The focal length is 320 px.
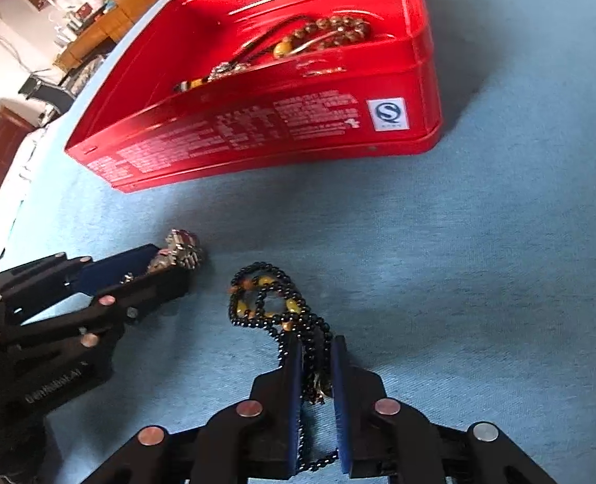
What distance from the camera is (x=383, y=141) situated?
0.145 meters

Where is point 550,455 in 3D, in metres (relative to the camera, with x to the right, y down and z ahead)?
(0.096, 0.080, 0.073)

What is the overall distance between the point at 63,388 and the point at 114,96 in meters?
0.239

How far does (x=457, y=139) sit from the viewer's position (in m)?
0.144

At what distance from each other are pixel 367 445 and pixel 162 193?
0.208 meters

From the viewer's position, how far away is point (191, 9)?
281 mm

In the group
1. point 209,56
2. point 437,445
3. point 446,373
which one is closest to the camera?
point 437,445

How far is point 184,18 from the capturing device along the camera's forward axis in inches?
11.10

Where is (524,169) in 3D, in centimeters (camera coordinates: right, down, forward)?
(10.8, -3.7, 12.4)

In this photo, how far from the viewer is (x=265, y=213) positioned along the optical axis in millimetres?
170

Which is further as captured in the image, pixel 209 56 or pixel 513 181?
pixel 209 56

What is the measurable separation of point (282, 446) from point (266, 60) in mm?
263

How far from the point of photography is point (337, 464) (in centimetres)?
10.5

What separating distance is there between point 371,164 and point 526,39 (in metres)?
0.169

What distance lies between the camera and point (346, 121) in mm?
137

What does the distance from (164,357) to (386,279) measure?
0.407ft

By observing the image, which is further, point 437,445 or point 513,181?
point 513,181

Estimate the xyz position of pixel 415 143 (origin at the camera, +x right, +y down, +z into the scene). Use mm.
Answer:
(56, -48, 142)

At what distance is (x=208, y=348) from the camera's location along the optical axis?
0.150 m

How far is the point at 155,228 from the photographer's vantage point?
0.665ft

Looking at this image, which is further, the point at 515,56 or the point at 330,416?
the point at 515,56

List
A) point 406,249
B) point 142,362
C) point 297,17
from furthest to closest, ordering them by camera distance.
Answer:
point 297,17 > point 142,362 > point 406,249

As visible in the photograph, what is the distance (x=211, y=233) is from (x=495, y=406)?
0.165 meters
